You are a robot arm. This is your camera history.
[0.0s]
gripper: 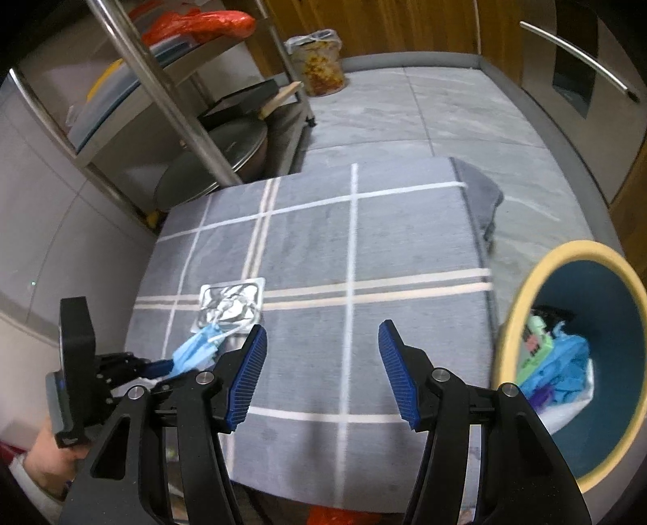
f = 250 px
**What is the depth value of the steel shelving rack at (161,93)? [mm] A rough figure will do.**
217

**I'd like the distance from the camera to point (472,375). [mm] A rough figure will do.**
168

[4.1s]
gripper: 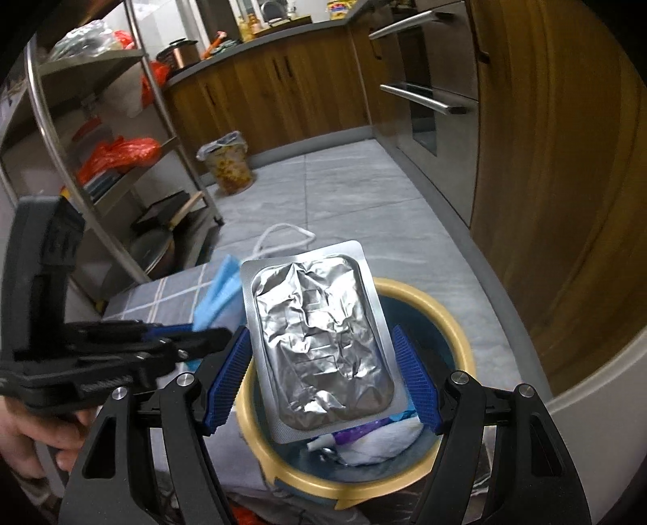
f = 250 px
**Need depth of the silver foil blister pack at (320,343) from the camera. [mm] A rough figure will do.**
108

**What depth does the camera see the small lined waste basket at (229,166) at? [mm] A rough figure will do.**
1134

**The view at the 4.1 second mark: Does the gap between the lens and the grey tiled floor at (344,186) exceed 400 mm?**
Yes.

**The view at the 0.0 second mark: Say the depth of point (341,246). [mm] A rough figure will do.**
268

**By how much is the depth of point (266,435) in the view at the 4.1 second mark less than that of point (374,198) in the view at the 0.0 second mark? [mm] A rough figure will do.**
68

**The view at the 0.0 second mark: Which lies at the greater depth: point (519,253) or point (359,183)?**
point (519,253)

